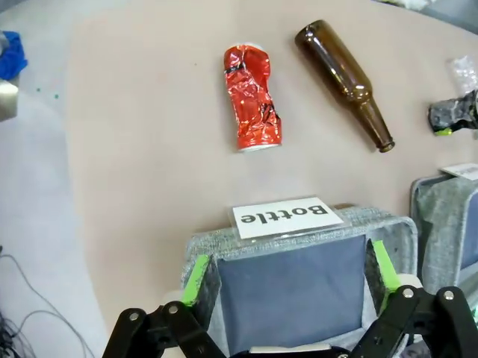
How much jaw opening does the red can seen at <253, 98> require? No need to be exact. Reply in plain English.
I'd estimate 0.04 metres.
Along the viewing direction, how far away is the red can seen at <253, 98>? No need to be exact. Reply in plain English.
That's 0.29 metres.
